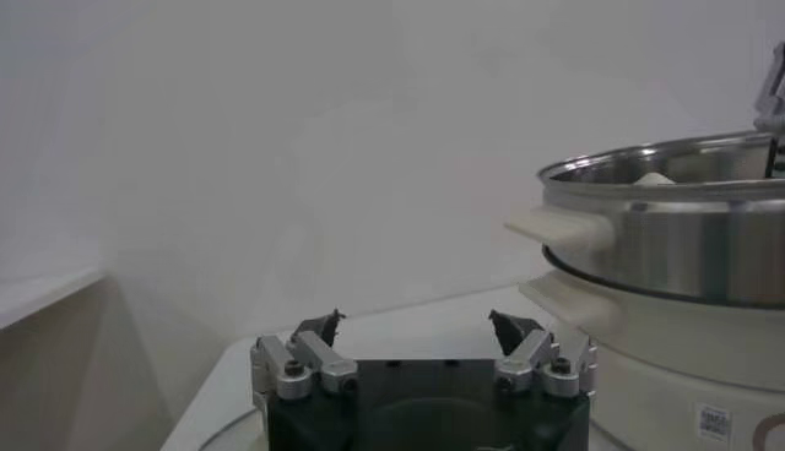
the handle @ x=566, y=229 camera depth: 27.9 centimeters
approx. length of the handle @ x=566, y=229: 8.2 centimeters
